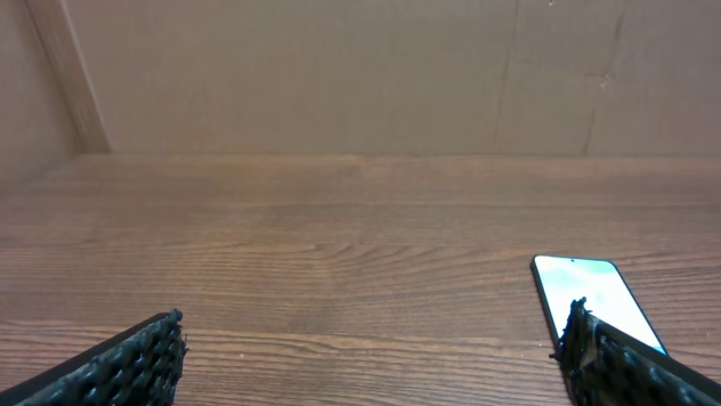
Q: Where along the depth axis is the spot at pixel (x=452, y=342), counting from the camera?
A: roughly 0.290 m
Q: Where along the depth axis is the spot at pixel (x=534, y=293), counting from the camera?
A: roughly 0.333 m
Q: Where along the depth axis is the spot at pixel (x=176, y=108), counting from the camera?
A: roughly 0.608 m
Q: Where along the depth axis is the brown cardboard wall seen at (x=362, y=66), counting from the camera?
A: roughly 0.554 m
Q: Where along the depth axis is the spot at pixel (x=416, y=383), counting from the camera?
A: roughly 0.262 m
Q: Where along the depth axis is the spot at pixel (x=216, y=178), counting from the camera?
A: roughly 0.563 m
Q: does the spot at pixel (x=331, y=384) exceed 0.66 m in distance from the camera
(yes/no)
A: no
